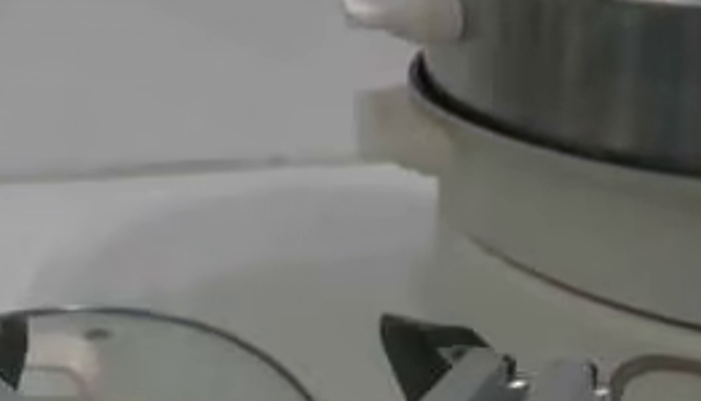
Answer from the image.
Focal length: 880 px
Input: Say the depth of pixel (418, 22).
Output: 36.4 cm
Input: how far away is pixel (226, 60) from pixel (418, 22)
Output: 36.4 cm
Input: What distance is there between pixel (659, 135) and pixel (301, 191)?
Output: 40.6 cm
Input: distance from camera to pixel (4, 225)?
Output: 62.3 cm
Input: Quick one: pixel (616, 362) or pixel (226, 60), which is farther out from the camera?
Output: pixel (226, 60)
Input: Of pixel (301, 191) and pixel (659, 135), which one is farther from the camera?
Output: pixel (301, 191)
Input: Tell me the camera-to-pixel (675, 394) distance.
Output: 34.3 cm
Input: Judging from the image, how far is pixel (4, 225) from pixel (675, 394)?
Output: 46.3 cm
